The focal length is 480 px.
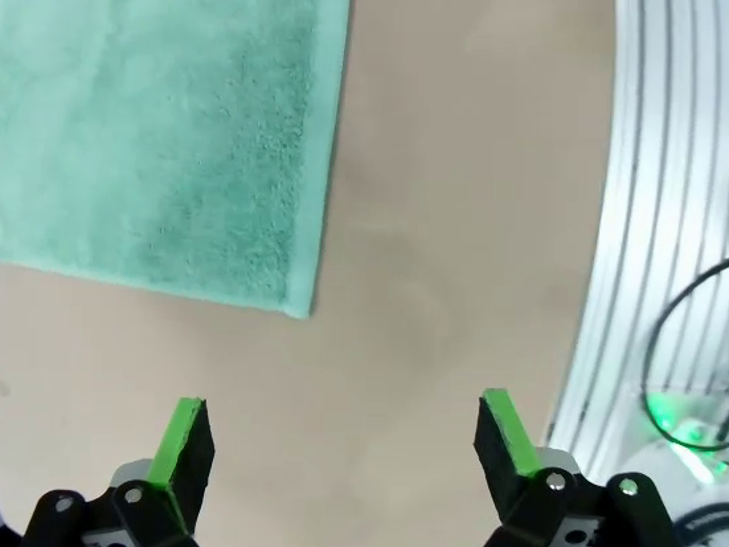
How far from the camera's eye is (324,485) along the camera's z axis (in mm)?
346

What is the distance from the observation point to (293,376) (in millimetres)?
326

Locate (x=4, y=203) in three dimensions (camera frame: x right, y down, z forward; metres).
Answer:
(-0.312, -0.062, 0.332)

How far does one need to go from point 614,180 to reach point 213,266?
1.133 feet

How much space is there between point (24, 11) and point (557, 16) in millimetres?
410

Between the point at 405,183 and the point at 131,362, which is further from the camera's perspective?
the point at 131,362

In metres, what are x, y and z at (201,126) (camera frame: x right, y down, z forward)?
(-0.106, -0.096, 0.292)

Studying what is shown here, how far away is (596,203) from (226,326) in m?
0.256

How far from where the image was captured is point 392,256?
0.295 meters

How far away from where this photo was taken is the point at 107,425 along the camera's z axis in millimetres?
369

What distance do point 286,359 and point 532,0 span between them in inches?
11.13

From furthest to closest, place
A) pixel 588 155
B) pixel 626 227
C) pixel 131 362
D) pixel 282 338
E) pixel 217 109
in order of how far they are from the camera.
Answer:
pixel 626 227
pixel 131 362
pixel 282 338
pixel 217 109
pixel 588 155

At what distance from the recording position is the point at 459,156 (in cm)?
27.5

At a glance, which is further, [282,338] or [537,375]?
[282,338]

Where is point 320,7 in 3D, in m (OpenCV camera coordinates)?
(-0.025, -0.163, 0.263)

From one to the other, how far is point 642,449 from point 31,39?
698 millimetres

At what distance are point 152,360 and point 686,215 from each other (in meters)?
0.488

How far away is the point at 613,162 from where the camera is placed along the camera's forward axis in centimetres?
38.5

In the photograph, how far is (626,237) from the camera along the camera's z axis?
39.9 cm

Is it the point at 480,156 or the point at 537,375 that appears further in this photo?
the point at 537,375

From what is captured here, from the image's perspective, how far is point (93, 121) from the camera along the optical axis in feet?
0.989

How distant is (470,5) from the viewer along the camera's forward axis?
25.2cm

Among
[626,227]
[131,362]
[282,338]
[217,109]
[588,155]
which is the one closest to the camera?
[588,155]
